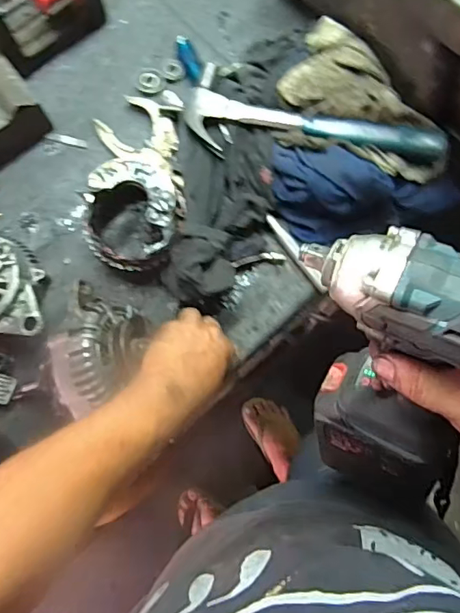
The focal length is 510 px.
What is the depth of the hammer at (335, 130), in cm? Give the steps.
Edges: (186, 107), (441, 162)
Actual size parallel to the image plane ≈ 33.9 cm
Apparent size = √((441 − 186)² + (162 − 107)²) = 261 px
Distance from the camera = focal length × actual size ÷ apparent size = 510 × 33.9 ÷ 261 = 66.2 cm
